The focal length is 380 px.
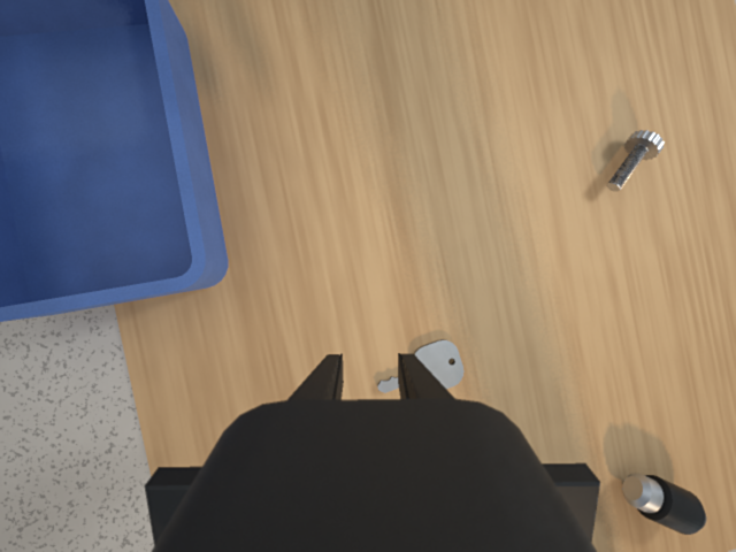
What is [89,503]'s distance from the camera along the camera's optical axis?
0.198 m

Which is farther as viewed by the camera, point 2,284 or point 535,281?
point 535,281

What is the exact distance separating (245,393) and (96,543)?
0.106m

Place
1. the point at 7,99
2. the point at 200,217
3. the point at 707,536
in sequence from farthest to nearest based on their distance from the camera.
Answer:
the point at 707,536
the point at 7,99
the point at 200,217

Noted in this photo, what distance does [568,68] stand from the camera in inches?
9.25

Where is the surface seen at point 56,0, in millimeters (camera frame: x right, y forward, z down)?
(-144, 176, -127)

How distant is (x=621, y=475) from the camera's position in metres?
0.237

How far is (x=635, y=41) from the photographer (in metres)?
0.241

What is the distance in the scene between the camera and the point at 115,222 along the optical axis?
0.197m

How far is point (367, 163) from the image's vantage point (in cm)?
21.8

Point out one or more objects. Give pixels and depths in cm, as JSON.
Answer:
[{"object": "tray", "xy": [101, 159], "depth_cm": 19.7}, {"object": "key", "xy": [436, 362], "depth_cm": 21.9}, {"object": "plug", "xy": [665, 503], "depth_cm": 21.8}, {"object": "bolt", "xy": [636, 152], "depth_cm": 22.7}]

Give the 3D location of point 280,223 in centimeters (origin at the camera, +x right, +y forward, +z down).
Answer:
(-4.9, 21.1, -2.9)

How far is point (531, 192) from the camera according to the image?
23.1cm

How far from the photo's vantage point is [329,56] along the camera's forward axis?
0.216m

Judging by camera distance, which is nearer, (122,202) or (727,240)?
(122,202)

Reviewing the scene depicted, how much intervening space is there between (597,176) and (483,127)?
79 millimetres

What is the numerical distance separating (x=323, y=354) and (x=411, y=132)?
137 millimetres

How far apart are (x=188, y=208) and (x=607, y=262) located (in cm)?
23.9
